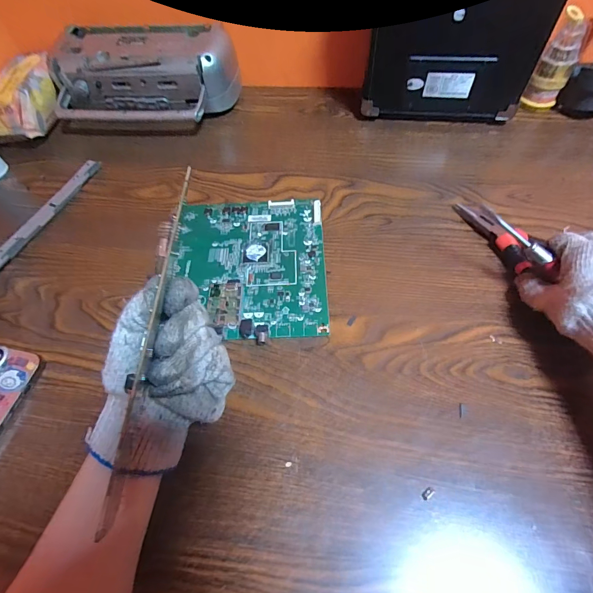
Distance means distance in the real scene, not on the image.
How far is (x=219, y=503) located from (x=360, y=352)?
0.17 meters

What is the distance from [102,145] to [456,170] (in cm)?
50.3

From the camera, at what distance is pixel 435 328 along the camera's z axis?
34.5cm

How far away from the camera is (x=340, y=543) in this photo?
0.856 ft

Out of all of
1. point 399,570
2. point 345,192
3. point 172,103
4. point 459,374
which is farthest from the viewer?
point 172,103

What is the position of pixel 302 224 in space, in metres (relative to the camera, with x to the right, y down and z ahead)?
(0.007, -0.086, 0.420)

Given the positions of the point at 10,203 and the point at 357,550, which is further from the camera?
the point at 10,203

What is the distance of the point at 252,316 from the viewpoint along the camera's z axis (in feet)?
1.17

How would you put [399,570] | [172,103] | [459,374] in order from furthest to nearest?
[172,103] → [459,374] → [399,570]

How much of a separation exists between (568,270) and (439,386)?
146mm

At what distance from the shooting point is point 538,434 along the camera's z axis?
0.29 m

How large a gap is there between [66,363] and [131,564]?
19.2 cm

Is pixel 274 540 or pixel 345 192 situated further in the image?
pixel 345 192

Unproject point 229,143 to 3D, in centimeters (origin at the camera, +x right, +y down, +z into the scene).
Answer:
(-9.7, -22.3, 51.2)

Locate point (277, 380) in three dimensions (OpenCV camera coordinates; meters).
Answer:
(-0.018, 0.078, 0.326)

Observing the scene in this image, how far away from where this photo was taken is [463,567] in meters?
0.25

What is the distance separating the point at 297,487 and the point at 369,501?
57 millimetres

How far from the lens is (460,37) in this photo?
0.42 meters

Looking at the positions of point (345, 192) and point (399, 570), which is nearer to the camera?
point (399, 570)

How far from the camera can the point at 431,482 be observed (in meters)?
0.28

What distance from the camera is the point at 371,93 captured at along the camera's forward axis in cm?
49.3

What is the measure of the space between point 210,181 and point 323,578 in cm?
43.7

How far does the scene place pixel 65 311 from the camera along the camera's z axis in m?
0.38
